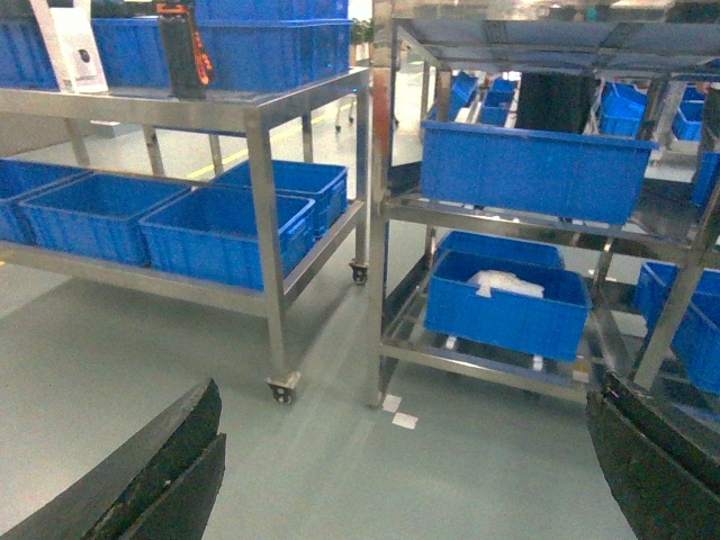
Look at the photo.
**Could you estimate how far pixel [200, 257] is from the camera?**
About 1.28 meters.

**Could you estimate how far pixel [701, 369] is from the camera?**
About 1.14 meters.

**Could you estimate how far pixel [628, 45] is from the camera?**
About 0.94 meters.

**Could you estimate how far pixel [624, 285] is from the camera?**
About 1.73 meters.

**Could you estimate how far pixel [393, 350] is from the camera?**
About 1.26 meters.

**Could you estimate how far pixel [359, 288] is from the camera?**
About 2.00 meters.

